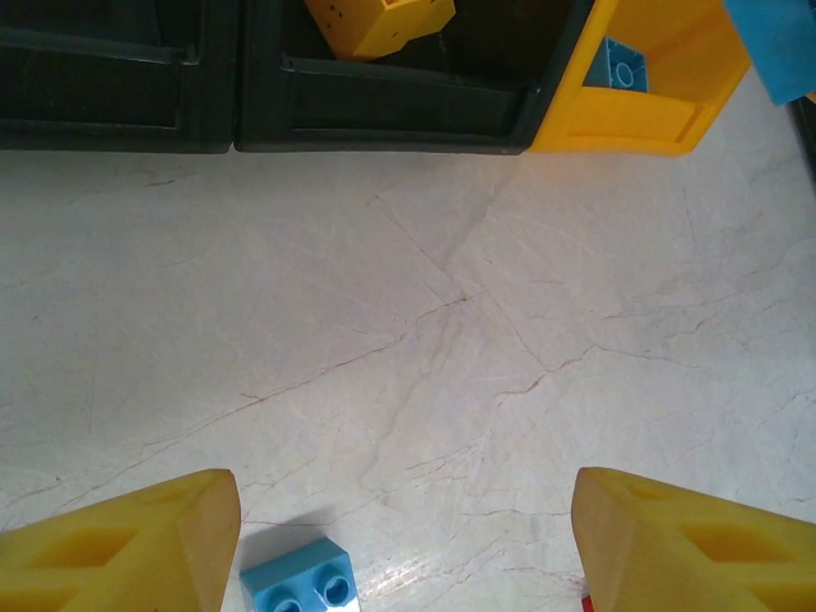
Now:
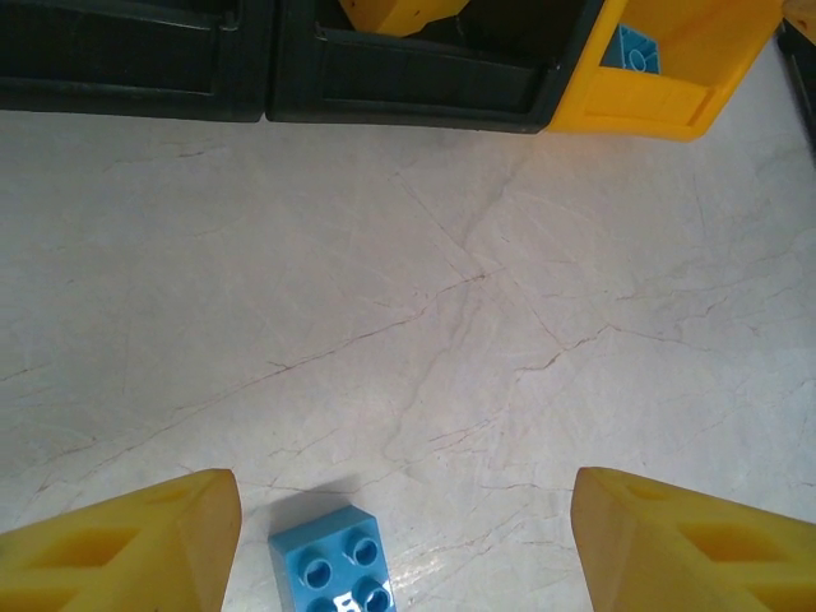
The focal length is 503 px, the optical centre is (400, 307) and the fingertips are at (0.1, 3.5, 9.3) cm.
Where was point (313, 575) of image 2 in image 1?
out of view
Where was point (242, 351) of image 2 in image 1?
[214, 384]
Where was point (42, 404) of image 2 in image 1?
[4, 445]
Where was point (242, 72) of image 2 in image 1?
[207, 105]
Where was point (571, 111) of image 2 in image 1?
[554, 132]
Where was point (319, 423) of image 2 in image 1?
[293, 455]
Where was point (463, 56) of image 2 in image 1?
[439, 81]
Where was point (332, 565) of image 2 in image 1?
[301, 605]
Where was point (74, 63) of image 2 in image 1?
[28, 101]
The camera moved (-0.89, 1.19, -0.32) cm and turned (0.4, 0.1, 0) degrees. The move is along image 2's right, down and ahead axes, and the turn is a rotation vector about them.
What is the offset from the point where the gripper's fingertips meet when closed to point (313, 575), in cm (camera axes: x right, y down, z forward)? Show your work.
Same point in image 1: out of view, so can't triangulate
Depth by eye: about 15.0 cm
Right of the camera = (x - centre x) * depth / focal length = (313 - 400) * 15.0 / 503 = -2.6 cm
Down from the camera = (y - centre y) * depth / focal length = (575 - 307) * 15.0 / 503 = 8.0 cm
Offset = (right, down, depth) - fingertips = (-2.6, 8.0, 15.0) - (0.1, 3.5, 9.3) = (-2.7, 4.5, 5.7) cm
If I closed now, would that point be between the fingertips? no
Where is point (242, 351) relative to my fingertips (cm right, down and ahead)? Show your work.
Same point in image 1: (214, 384)
Lens distortion: small
Corrected for the turn = (214, 384) rotated by (-0.4, -0.1, 0) degrees = (213, 388)
Parallax in y = 388 - 351 = 37 px
Pixels from centre = 388 - 307 = 81 px
Depth = (focal length * move down - pixels from centre * move ahead) / parallax = (503 * 1.19 - 81 * (-0.32)) / 37 = (598.57 - (-25.92)) / 37 = 624.49 / 37 = 16.9 cm
Right of the camera = (x - centre x) * depth / focal length = (242 - 400) * 16.9 / 503 = -5.3 cm
Down from the camera = (y - centre y) * depth / focal length = (351 - 307) * 16.9 / 503 = 1.5 cm
Offset = (right, down, depth) - fingertips = (-5.3, 1.5, 16.9) - (0.1, 3.5, 9.3) = (-5.4, -2.0, 7.6) cm
If I closed now, would that point be between the fingertips? no
